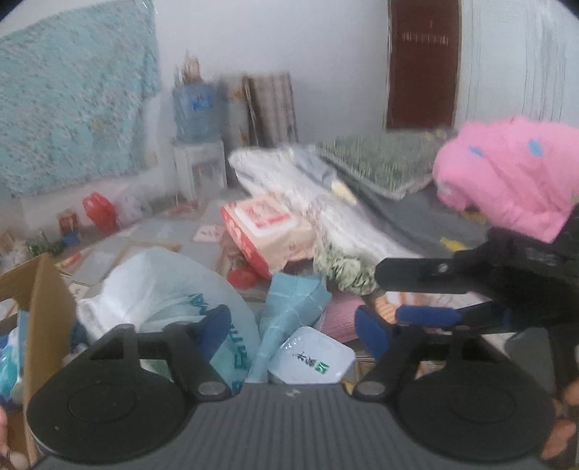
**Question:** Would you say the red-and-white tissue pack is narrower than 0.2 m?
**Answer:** Yes

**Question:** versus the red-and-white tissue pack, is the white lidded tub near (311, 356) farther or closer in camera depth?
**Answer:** Closer

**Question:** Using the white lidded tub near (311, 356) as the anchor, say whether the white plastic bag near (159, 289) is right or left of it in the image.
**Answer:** Left

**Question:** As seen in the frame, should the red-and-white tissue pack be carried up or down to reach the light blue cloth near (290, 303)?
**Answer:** Down

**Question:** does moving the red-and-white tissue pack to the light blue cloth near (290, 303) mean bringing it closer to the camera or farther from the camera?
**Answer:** Closer

